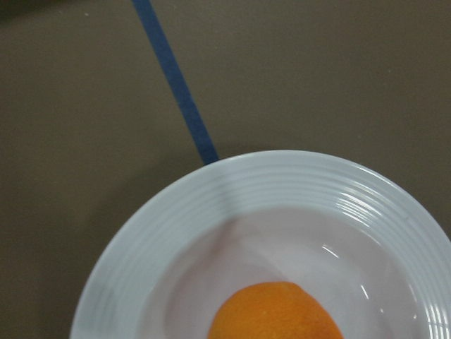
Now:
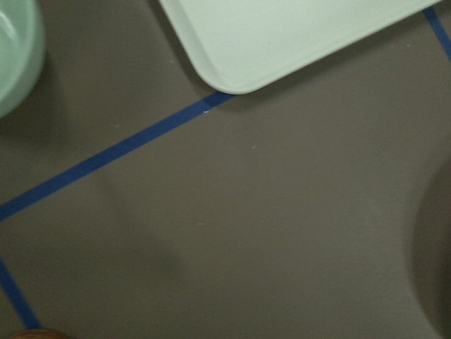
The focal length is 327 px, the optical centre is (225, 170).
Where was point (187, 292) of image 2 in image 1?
out of view
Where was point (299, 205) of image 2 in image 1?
out of view
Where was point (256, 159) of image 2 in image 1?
out of view
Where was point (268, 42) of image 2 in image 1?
out of view
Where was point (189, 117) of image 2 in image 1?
out of view
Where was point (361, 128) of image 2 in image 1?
[5, 128]
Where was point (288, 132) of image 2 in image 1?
out of view
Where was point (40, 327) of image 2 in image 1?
out of view
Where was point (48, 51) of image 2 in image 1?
out of view
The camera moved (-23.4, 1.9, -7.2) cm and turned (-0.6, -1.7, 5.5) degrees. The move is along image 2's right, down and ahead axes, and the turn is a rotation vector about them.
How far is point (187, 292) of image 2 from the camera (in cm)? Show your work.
Match in image 1: out of view, so can't triangulate
Depth by eye ≈ 24.6 cm
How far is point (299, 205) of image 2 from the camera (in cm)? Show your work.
Match in image 1: out of view, so can't triangulate
Depth by eye ≈ 25.7 cm
